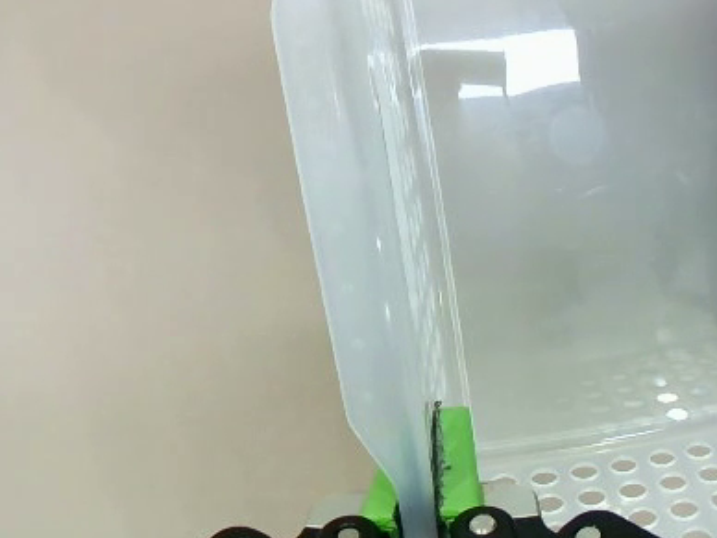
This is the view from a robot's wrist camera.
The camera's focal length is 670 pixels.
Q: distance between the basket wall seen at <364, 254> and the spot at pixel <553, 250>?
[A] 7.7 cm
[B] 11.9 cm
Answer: [B]
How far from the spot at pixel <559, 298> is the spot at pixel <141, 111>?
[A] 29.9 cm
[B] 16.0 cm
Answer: [B]
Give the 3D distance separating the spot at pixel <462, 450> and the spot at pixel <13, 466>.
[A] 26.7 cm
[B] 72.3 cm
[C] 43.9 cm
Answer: [A]
